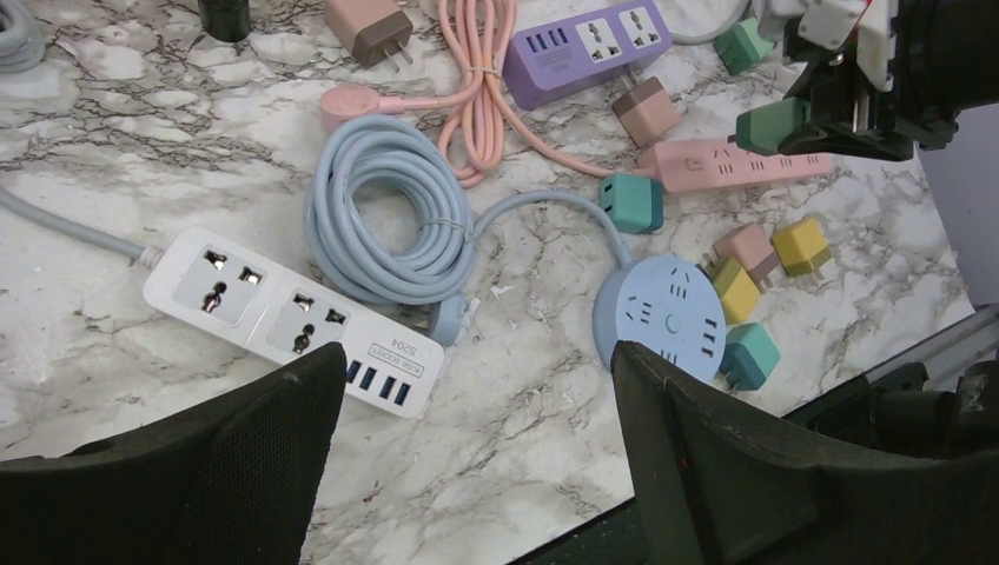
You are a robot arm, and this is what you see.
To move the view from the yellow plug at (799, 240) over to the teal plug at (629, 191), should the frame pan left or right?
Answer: left
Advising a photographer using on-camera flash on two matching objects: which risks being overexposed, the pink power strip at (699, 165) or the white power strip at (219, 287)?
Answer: the white power strip
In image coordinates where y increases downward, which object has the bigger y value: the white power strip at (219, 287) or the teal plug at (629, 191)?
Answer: the white power strip
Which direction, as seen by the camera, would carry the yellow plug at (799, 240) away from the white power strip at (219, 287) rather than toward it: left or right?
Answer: right
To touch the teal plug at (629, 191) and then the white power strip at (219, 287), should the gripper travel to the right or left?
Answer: left
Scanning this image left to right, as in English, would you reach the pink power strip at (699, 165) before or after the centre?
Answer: after
